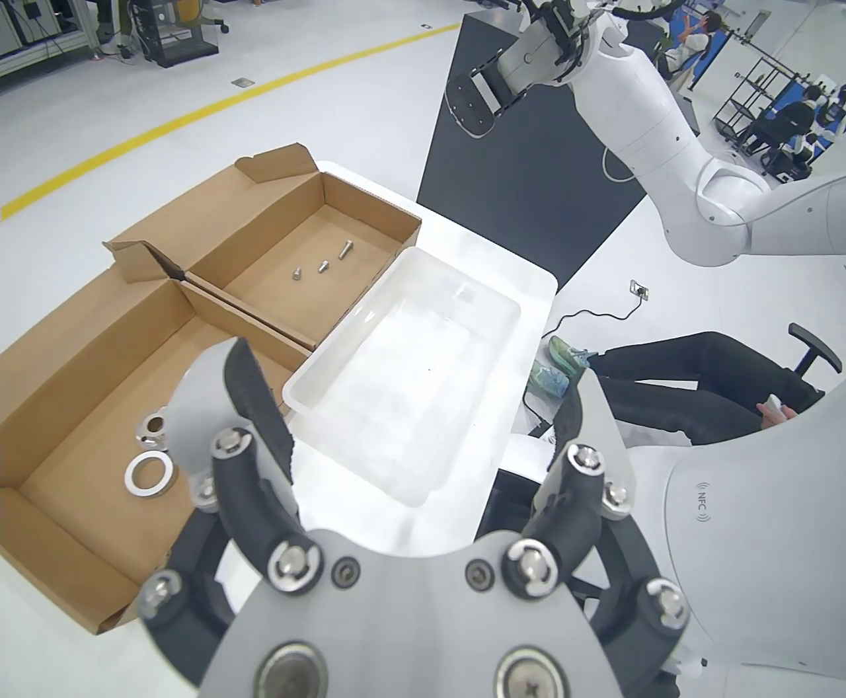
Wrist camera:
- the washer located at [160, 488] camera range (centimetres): 33.6
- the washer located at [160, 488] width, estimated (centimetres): 5.6
